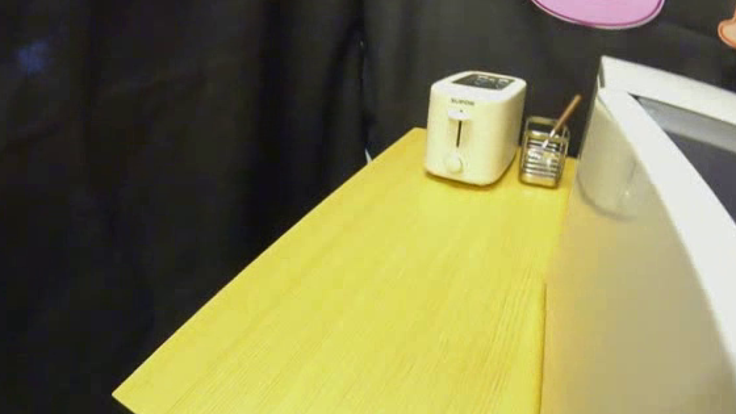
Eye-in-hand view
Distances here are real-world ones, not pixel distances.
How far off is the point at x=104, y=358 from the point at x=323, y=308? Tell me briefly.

Roughly 40.8 cm.

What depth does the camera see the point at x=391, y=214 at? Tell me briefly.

Close to 55.6 cm.

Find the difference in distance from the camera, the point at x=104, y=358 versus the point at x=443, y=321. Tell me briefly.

That's about 13.0 cm.

